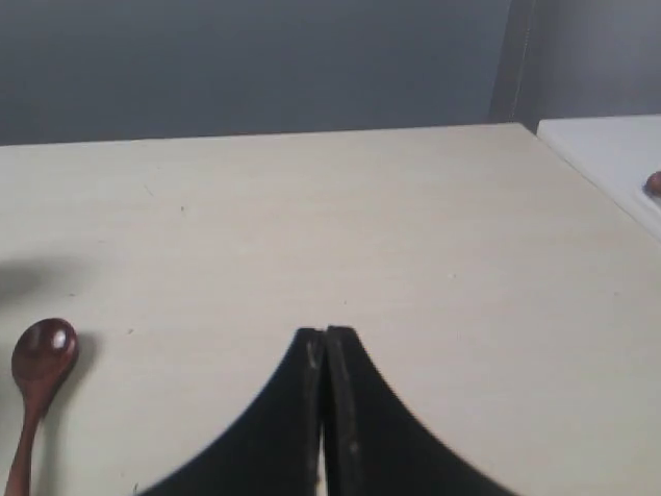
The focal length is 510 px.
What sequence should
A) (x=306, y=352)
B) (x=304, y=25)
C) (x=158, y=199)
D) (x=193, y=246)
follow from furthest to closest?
(x=304, y=25) > (x=158, y=199) > (x=193, y=246) > (x=306, y=352)

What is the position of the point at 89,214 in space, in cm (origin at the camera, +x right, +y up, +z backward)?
(-23.9, 3.4, -51.0)

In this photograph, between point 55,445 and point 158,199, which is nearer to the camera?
point 55,445

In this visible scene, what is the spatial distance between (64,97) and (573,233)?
76.7 cm

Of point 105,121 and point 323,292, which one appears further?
point 105,121

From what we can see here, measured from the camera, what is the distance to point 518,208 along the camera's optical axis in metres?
0.522

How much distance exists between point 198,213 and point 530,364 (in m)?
0.331

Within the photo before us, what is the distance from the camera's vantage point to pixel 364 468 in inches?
2.61

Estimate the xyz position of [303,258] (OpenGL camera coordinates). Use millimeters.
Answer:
(-24, -10, -452)

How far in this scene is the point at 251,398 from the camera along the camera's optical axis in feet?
1.095

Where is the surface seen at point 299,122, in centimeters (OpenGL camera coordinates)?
(-5.6, 22.6, -91.3)

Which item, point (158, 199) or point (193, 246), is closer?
point (193, 246)

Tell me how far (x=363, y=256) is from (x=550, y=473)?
0.720 ft

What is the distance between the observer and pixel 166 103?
2.790ft

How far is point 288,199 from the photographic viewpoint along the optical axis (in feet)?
1.758

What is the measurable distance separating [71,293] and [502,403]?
33.2 cm

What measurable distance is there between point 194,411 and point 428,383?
151mm

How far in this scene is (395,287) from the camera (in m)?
0.422

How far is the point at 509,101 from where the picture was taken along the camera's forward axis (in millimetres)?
975

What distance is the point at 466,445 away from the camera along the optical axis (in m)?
0.308

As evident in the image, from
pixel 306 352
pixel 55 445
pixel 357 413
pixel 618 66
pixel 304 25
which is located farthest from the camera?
pixel 618 66

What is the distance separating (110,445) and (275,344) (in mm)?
119

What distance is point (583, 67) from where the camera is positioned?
0.960 meters
